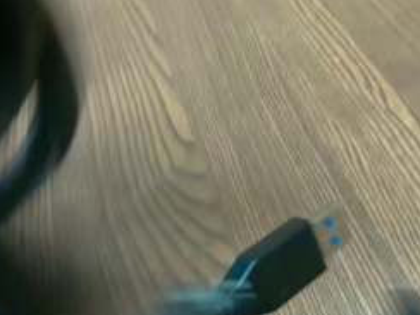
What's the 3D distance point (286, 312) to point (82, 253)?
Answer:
approximately 0.163m
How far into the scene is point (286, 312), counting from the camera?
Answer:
approximately 0.342m
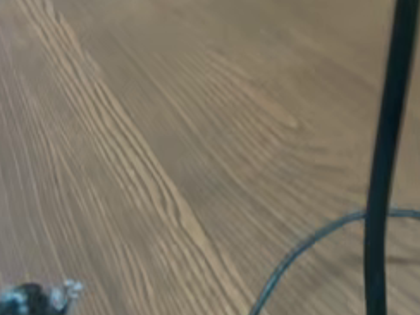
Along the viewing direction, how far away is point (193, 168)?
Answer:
approximately 0.478m
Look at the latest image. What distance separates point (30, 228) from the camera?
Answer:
approximately 0.462m
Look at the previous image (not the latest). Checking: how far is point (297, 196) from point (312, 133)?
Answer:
approximately 0.059m
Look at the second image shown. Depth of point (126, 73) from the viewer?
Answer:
approximately 0.604m
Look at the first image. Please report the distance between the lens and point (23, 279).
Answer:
approximately 0.432m
